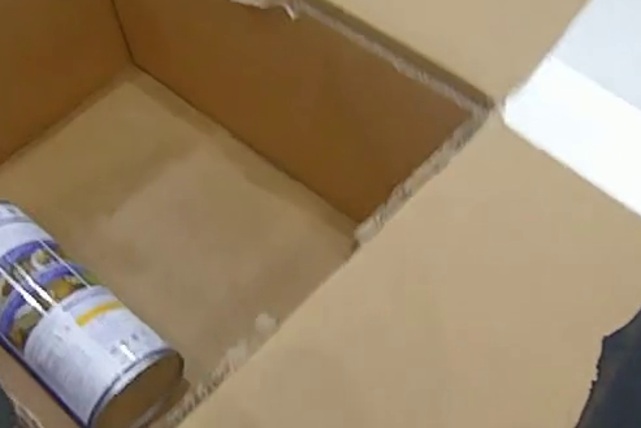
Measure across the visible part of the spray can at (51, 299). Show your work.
Actual span ≈ 5.7 cm
Edge pixels: (6, 344), (83, 268)
Apparent span = √((83 − 6)² + (344 − 268)²) = 108 px
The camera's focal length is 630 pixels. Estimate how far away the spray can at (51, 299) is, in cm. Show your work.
Distance = focal length × actual span / apparent span = 630 × 5.7 / 108 = 33.2 cm
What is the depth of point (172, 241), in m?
0.429
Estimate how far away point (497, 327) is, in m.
0.229
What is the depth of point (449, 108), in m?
0.286
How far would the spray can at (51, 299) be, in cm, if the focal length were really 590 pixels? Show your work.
Distance = focal length × actual span / apparent span = 590 × 5.7 / 108 = 31.1 cm
